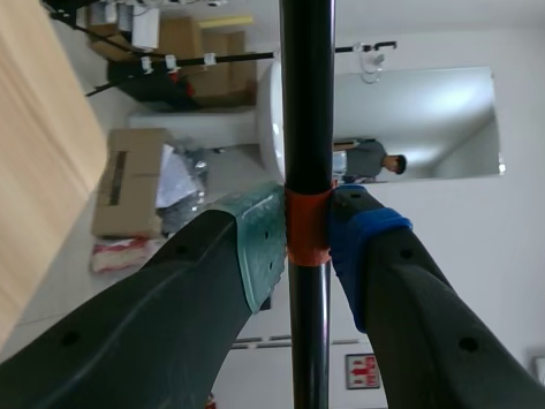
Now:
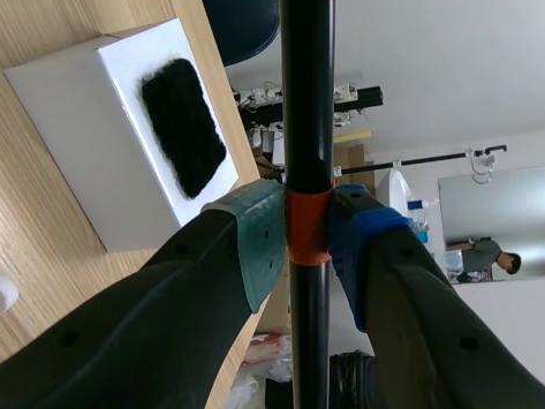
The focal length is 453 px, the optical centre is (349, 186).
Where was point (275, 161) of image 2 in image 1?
[139, 44]
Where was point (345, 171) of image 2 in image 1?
[221, 59]
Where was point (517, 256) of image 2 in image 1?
[403, 158]
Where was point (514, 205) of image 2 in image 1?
[399, 107]
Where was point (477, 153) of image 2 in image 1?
[365, 48]
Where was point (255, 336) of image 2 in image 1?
[115, 242]
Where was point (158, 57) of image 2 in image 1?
out of view
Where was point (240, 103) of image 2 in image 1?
out of view
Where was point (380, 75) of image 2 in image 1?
out of view
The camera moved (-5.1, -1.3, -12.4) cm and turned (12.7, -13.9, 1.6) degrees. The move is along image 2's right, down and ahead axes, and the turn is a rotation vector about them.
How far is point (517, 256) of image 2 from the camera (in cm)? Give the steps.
Match in image 1: (403, 158)
Lens distortion: small
Corrected for the turn = (403, 158) rotated by (-12.7, 13.9, -1.6) degrees = (522, 258)
Parallax in x = 522 − 517 = 5 px, too small to triangulate
Depth ≈ 254.4 cm
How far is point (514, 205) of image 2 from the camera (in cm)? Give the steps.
Match in image 1: (399, 107)
Lens distortion: small
Corrected for the turn = (399, 107) rotated by (-12.7, 13.9, -1.6) degrees = (513, 204)
Parallax in x = 513 − 514 = -1 px, too small to triangulate
Depth ≈ 259.8 cm
